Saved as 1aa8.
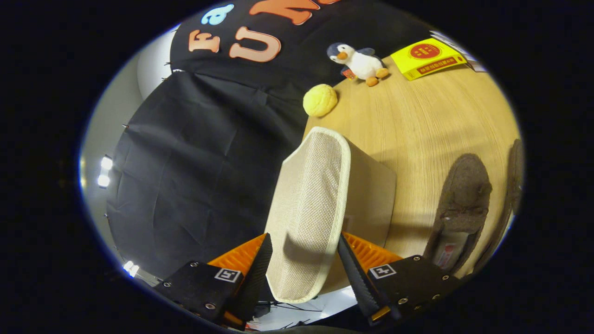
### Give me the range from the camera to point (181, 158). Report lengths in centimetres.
The z-distance from the camera to point (181, 158) is 71.6 centimeters.

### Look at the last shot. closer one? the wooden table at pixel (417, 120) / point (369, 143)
Comparing how far the wooden table at pixel (417, 120) and point (369, 143) are from the camera, the nearer is the wooden table at pixel (417, 120).

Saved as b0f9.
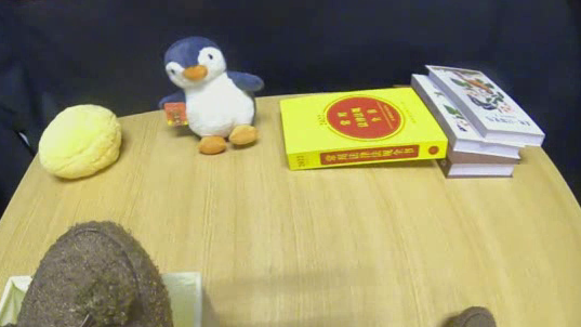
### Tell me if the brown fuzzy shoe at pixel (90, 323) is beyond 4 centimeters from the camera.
Yes

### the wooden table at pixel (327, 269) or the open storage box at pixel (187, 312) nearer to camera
Of the wooden table at pixel (327, 269) and the open storage box at pixel (187, 312), the one in front from the camera's view is the open storage box.

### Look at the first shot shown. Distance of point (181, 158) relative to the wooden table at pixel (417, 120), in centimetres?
In the real scene, the wooden table at pixel (417, 120) and point (181, 158) are separated by 111.2 centimeters, point to point.

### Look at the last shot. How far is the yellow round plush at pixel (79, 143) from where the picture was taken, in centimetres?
The yellow round plush at pixel (79, 143) is at a depth of 53.9 centimeters.

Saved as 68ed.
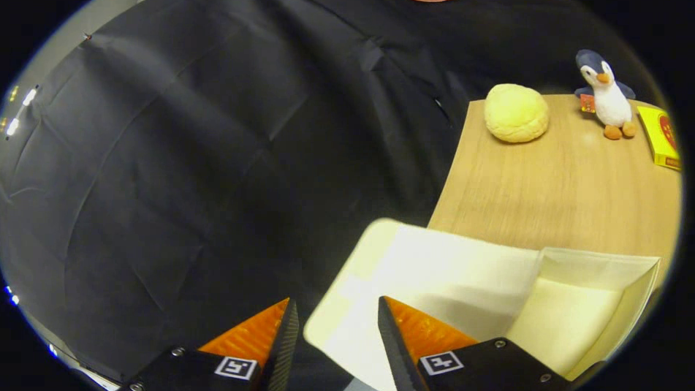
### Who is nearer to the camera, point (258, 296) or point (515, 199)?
Between point (258, 296) and point (515, 199), the one closer to the camera is point (515, 199).

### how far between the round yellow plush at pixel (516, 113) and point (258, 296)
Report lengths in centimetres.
The segment joining the round yellow plush at pixel (516, 113) and point (258, 296) has a length of 87.4 centimeters.

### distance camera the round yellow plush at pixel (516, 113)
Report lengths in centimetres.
From where the picture was taken, the round yellow plush at pixel (516, 113) is about 38.6 centimeters away.

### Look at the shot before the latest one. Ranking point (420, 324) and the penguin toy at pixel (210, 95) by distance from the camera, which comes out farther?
Measured from the camera, the farther of point (420, 324) and the penguin toy at pixel (210, 95) is the penguin toy at pixel (210, 95).

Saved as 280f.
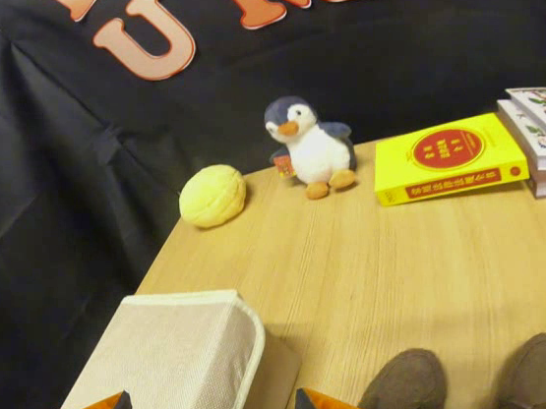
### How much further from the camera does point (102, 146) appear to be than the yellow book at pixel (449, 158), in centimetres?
In this image, point (102, 146) is behind the yellow book at pixel (449, 158) by roughly 57.3 centimeters.

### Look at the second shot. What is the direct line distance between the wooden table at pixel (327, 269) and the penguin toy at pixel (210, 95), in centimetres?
Measured in 3D, the distance from the wooden table at pixel (327, 269) to the penguin toy at pixel (210, 95) is 37.1 centimeters.

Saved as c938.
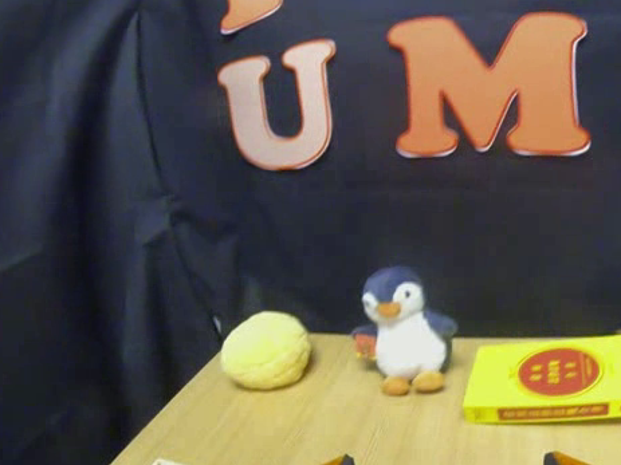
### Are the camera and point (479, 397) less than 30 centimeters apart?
No

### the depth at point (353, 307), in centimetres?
Measured from the camera, point (353, 307) is 104.8 centimeters away.

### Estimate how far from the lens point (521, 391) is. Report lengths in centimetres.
The depth at point (521, 391) is 51.8 centimeters.

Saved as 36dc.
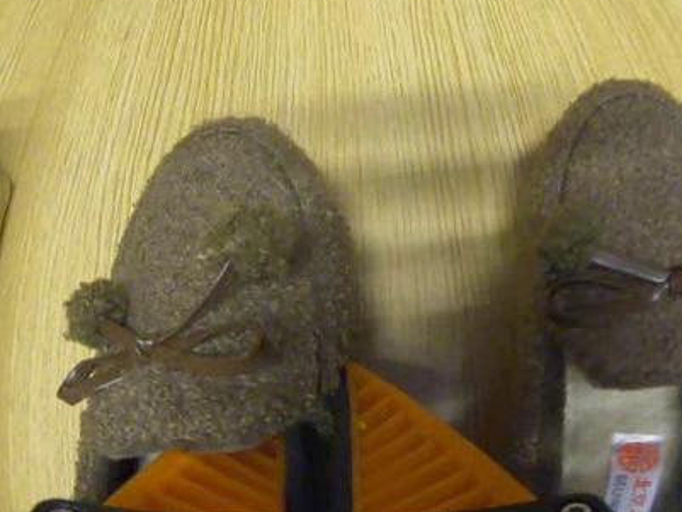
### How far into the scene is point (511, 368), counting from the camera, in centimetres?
From the lens, point (511, 368) is about 21.6 centimeters away.

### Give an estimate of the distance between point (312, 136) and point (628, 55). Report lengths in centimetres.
The distance separating point (312, 136) and point (628, 55) is roughly 18.1 centimeters.

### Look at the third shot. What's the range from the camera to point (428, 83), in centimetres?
The picture puts point (428, 83) at a depth of 82.6 centimeters.

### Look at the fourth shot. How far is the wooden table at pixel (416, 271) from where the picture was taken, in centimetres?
The wooden table at pixel (416, 271) appears at a camera distance of 41.4 centimeters.

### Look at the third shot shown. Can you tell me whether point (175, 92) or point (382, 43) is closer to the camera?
When point (175, 92) and point (382, 43) are compared by distance to the camera, the closer is point (175, 92).

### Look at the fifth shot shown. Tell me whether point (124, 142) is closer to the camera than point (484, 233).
No

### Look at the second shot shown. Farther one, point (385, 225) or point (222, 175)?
Of point (385, 225) and point (222, 175), the one sitting further away is point (222, 175).

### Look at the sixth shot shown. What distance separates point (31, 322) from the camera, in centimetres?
The camera is separated from point (31, 322) by 24.4 centimeters.

